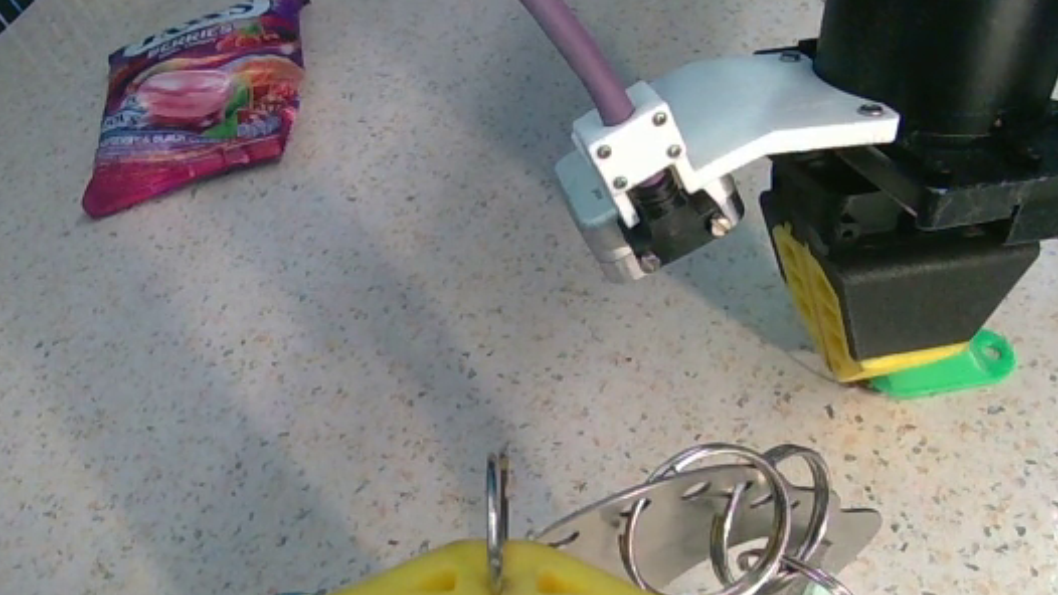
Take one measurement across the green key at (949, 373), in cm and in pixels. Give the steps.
Actual size ≈ 3.9 cm
Edge pixels: (897, 397), (1013, 346)
Size in pixels = √((1013 − 897)² + (397 − 346)²) = 127 px
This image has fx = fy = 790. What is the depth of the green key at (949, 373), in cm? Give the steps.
Depth = focal length × actual size / size in pixels = 790 × 3.9 / 127 = 24.3 cm
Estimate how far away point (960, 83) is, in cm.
17.8
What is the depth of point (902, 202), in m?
0.177
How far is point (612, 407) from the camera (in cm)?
28.5
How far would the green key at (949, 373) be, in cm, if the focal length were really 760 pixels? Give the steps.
Depth = focal length × actual size / size in pixels = 760 × 3.9 / 127 = 23.3 cm
